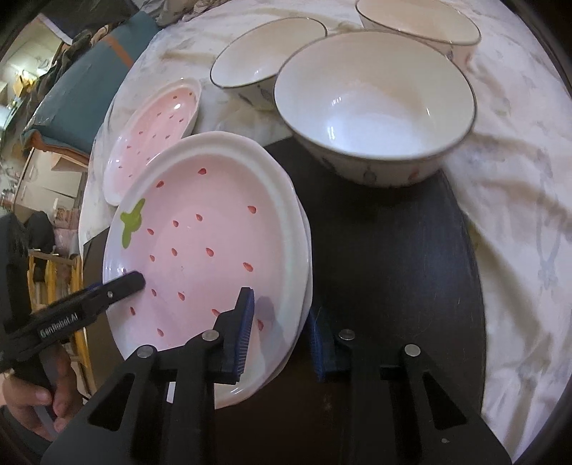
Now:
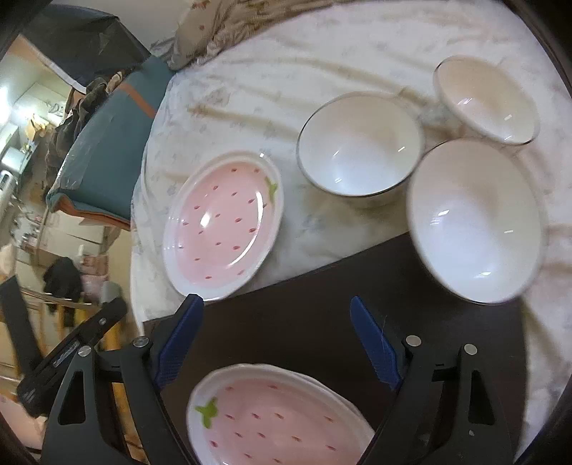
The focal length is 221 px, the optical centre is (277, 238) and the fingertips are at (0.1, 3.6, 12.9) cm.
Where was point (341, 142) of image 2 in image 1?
[262, 63]
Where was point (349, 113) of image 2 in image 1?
[271, 37]
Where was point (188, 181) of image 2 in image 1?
[137, 111]
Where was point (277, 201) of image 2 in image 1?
[193, 112]
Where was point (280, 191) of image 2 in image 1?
[197, 103]
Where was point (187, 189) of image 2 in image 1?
[135, 118]
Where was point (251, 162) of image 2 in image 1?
[187, 87]
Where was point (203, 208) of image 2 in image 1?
[145, 132]
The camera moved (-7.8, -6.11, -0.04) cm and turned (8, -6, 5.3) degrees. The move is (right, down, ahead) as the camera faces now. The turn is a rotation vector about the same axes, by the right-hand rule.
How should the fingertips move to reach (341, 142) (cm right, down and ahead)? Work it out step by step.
Same point in image 1: (262, 63)
Lens distortion: too large to triangulate
Estimated depth ≈ 20.9 cm
Right of the camera ≈ 6.8 cm
Down from the camera ≈ -10.0 cm
From the fingertips = (right, down, depth) - fingertips = (6.8, -10.0, 20.9) - (0.1, 3.6, 12.9) = (6.7, -13.6, 8.0) cm
Between the fingers? no
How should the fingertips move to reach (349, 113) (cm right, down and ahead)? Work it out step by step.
Same point in image 1: (271, 37)
Lens distortion: too large to triangulate
Estimated depth ≈ 18.1 cm
Right of the camera ≈ 7.0 cm
Down from the camera ≈ -12.1 cm
From the fingertips = (right, down, depth) - fingertips = (7.0, -12.1, 18.1) - (0.1, 3.6, 12.9) = (6.9, -15.7, 5.2) cm
Between the fingers? no
